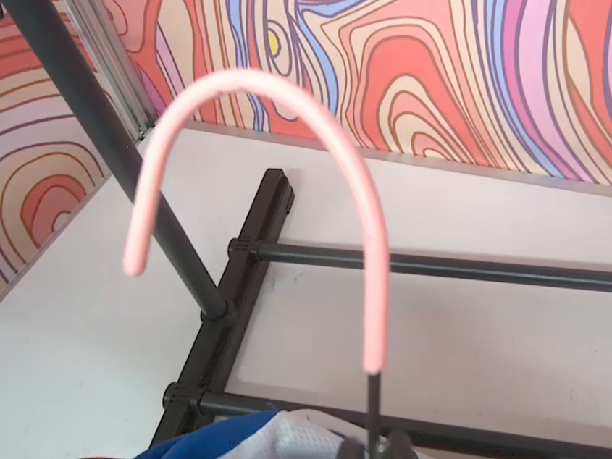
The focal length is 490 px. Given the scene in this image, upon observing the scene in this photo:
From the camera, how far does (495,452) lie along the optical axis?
1.284ft

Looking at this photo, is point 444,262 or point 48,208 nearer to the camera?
point 444,262

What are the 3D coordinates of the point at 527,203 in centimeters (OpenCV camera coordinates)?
(27.2, -3.0, 56.1)

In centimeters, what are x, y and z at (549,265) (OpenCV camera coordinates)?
(26.8, 3.7, 50.3)

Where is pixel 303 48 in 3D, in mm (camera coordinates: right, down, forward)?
(-1, -224, 634)

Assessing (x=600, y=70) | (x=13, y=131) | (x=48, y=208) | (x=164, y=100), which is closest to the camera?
(x=600, y=70)

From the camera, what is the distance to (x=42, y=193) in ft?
2.406

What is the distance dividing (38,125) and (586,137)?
71.5cm

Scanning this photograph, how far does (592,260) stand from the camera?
495 millimetres

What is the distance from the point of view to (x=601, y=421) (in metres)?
0.402

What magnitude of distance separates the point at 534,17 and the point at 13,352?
65.4cm

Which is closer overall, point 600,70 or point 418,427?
point 418,427

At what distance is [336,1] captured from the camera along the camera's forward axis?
566 mm

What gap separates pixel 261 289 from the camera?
0.568 meters

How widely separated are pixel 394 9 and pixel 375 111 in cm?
14.3

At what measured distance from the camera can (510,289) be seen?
49.5 centimetres

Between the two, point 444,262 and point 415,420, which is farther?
point 444,262

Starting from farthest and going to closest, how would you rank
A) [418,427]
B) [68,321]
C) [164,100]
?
[164,100] → [68,321] → [418,427]

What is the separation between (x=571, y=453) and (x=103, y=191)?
63.7 centimetres

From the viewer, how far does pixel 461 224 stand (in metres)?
0.562

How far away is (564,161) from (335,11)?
340mm

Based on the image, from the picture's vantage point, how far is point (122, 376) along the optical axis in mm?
541

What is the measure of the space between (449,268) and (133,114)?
0.574m
